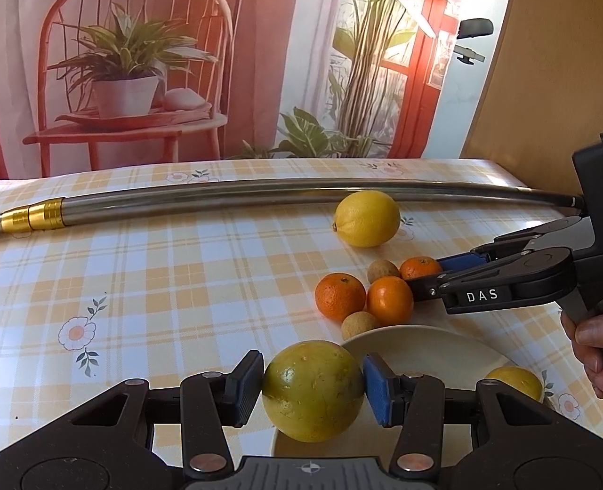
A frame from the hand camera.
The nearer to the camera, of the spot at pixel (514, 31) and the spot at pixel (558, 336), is the spot at pixel (558, 336).
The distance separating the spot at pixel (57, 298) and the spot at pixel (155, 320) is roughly 0.09 m.
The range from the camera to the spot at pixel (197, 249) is 0.30 m.
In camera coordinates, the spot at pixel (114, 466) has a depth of 0.05 m.
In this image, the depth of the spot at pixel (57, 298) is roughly 0.23 m.
